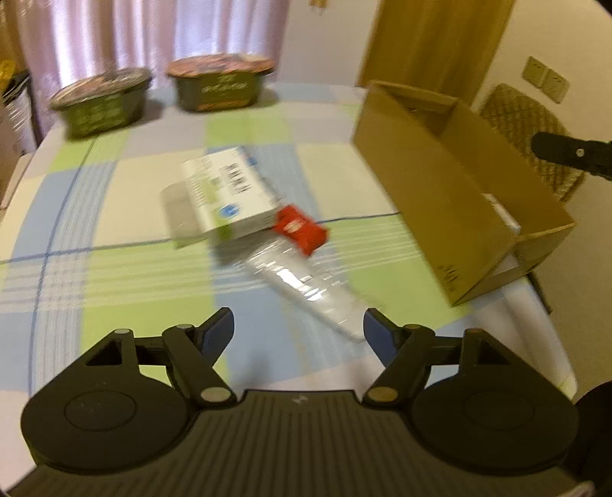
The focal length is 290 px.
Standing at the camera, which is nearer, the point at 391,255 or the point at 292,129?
the point at 391,255

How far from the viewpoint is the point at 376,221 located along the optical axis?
1.266ft

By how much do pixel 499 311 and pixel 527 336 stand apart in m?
0.067

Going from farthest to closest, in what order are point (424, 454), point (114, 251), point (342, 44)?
point (342, 44)
point (114, 251)
point (424, 454)

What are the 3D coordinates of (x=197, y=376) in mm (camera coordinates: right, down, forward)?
(-29, 34, 69)

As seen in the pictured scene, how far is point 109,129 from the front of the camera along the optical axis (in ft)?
1.359

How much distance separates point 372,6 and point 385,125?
1.561ft

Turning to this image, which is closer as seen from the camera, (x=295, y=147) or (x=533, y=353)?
(x=533, y=353)

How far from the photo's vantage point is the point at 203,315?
10.45 inches

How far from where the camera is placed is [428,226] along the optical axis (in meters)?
0.342

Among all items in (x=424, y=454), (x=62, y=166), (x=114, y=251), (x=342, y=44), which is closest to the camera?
(x=424, y=454)

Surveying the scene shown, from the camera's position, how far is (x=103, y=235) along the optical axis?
0.969ft

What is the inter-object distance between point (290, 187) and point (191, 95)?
0.892ft

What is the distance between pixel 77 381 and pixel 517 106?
41.24 inches

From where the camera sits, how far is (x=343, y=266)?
331mm

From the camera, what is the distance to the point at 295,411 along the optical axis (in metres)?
0.056

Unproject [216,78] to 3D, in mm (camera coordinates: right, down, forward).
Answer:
(-153, -299, 428)

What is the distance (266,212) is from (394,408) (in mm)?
229

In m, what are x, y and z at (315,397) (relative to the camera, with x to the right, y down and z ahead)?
(0.003, 0.035, 0.061)

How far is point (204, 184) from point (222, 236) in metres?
0.066

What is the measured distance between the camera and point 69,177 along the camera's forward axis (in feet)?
1.107

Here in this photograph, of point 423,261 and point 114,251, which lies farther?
point 423,261

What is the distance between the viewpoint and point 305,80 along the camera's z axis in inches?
39.93
